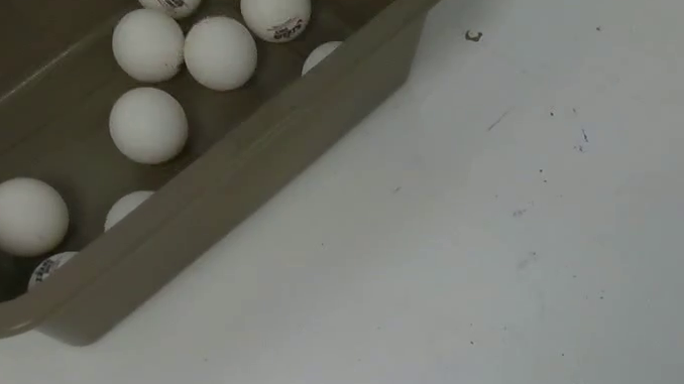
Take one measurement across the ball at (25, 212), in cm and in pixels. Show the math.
Actual size: about 3.9 cm
Edges: (25, 178), (25, 256)
Size in pixels = 256 - 178 = 78 px
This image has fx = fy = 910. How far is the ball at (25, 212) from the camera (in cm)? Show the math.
Distance = focal length * actual size / size in pixels = 910 * 3.9 / 78 = 45.5 cm
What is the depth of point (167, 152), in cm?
48.2
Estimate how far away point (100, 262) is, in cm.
36.6
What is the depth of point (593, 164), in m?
0.492
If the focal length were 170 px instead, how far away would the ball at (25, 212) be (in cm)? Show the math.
Distance = focal length * actual size / size in pixels = 170 * 3.9 / 78 = 8.5 cm
